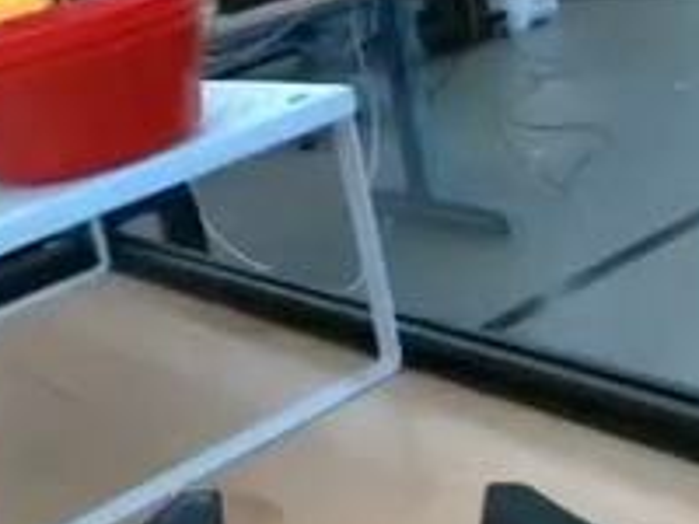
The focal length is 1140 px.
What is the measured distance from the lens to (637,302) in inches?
105.24

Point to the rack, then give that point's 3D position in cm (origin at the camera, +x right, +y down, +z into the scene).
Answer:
(54, 211), at (-11.2, -1.9, 42.1)

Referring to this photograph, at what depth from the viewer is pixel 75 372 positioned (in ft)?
2.04

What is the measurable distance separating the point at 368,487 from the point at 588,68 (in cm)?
433.1

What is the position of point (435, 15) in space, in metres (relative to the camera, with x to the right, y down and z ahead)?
(0.307, -0.926, 4.419)

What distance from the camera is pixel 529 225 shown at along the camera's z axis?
3284 mm

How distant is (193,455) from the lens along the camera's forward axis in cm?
50.0

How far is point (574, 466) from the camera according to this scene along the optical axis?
0.43 m

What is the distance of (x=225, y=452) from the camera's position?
493 millimetres

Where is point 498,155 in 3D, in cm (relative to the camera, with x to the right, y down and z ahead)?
(47.9, -34.7, 387.1)

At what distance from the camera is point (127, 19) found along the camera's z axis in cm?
42.2

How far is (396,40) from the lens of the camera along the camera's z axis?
3.45 m
